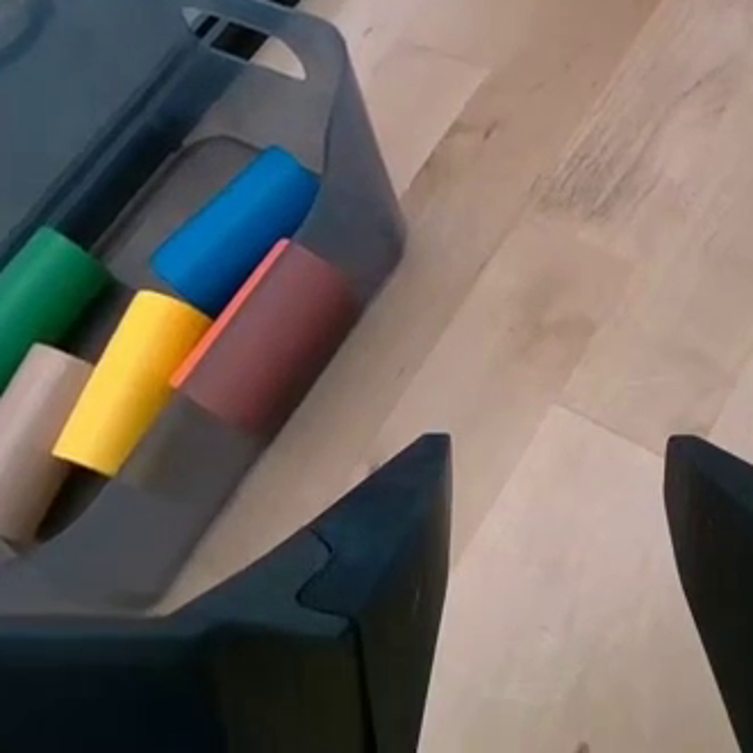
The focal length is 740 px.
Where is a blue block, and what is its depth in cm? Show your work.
Position in the image: (205, 260)
Edge pixels: (178, 292), (298, 164)
Span in pixels = √((298 - 178)² + (292 - 164)²) = 175 px
True span ≈ 6.1 cm
Distance = focal length · true span / span in pixels = 740 · 6.1 / 175 = 25.8 cm
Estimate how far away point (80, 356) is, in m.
0.282
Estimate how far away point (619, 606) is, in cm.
20.7
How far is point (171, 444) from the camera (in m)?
0.209
